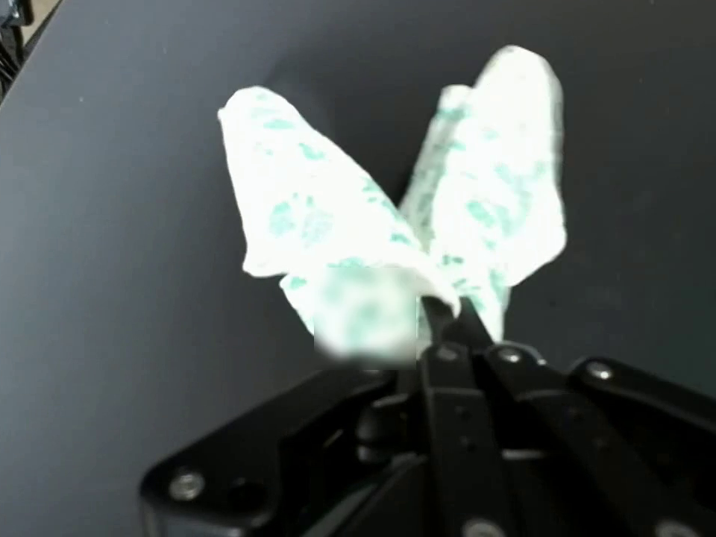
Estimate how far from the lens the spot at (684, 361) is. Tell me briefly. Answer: The distance between the lens and the spot at (684, 361) is 45 cm.
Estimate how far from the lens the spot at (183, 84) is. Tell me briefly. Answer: The distance between the lens and the spot at (183, 84) is 30 cm.
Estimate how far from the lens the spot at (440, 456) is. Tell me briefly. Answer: The distance between the lens and the spot at (440, 456) is 9 cm.
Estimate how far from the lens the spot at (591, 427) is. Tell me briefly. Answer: The distance between the lens and the spot at (591, 427) is 9 cm.
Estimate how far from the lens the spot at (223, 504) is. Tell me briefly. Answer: The distance between the lens and the spot at (223, 504) is 8 cm.
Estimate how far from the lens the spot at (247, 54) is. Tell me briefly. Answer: The distance between the lens and the spot at (247, 54) is 30 cm.
